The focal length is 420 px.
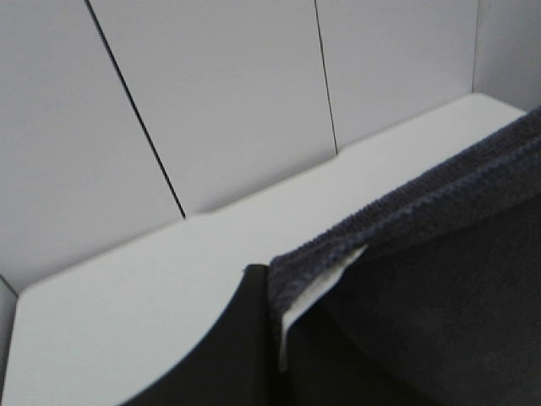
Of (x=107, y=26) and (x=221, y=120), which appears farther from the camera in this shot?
(x=221, y=120)

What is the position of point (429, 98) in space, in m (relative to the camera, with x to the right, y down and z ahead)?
(0.382, -0.204, 0.998)

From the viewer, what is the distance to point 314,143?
0.93m

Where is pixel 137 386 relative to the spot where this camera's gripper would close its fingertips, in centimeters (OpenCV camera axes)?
(-19.2, 26.2, 49.3)

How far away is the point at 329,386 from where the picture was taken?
0.06m

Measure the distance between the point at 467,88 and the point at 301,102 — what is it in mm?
459

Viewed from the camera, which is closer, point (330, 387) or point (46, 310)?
point (330, 387)

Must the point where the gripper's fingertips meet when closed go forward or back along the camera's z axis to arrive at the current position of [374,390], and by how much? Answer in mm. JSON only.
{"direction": "back", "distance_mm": 59}

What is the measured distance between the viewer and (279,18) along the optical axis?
74.6cm

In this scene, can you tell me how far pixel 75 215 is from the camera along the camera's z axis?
0.78 meters

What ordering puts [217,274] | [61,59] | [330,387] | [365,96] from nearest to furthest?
[330,387]
[61,59]
[217,274]
[365,96]

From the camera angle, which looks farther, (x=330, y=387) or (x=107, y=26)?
(x=107, y=26)

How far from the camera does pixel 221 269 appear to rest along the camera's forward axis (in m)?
0.76

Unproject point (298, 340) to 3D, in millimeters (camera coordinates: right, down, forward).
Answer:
(6, 29, 78)

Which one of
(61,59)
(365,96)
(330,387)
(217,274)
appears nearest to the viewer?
(330,387)

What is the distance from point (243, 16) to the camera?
2.362ft

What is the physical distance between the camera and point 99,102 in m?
0.69

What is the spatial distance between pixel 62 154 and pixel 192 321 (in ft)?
1.17

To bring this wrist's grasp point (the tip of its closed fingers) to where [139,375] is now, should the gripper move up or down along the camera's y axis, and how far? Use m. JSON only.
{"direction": "down", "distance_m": 0.253}

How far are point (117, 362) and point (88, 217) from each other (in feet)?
0.90

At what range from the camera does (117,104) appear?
0.71 meters

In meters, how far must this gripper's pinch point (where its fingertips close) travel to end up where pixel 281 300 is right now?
0.03

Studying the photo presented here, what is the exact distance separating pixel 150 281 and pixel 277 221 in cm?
26.6

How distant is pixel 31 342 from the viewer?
2.383 ft

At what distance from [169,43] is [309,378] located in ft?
2.30

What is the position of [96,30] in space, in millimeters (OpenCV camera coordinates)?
(-259, -231, 634)

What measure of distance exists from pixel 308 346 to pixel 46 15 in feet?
2.23
